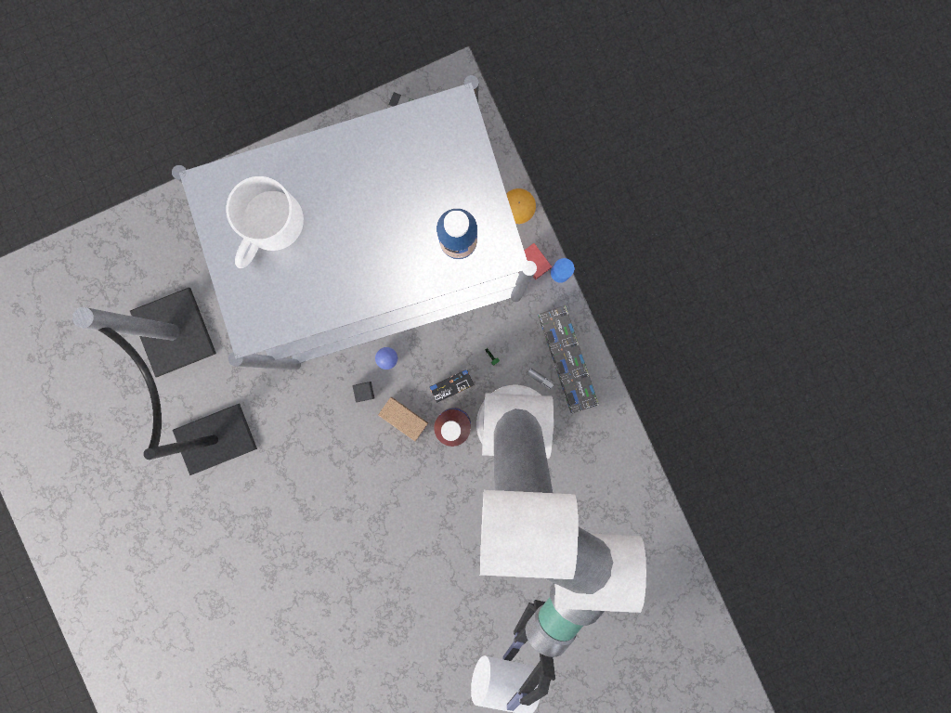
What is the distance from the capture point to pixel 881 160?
7.973 feet

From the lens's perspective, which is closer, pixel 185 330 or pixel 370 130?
pixel 370 130

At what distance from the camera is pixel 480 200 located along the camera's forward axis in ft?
4.194

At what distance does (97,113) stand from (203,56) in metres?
0.311

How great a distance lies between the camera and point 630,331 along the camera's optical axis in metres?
2.418

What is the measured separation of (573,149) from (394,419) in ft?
3.520

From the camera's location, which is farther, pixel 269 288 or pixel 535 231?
pixel 535 231

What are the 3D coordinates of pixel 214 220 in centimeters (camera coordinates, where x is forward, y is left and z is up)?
(127.8, 35.1, 18.3)

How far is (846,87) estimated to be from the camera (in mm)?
2435

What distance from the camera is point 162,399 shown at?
5.560ft

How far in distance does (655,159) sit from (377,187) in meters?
1.324

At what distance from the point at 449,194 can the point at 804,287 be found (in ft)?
4.725

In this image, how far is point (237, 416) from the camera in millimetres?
1679

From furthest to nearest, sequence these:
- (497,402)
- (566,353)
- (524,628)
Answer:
1. (566,353)
2. (497,402)
3. (524,628)

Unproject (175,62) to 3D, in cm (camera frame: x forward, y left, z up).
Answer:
(243.7, 77.0, 75.6)

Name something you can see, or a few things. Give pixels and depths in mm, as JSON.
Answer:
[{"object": "block", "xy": [539, 260], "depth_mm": 1671}]

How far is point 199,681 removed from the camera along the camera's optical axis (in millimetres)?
1681

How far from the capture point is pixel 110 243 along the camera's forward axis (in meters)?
1.702
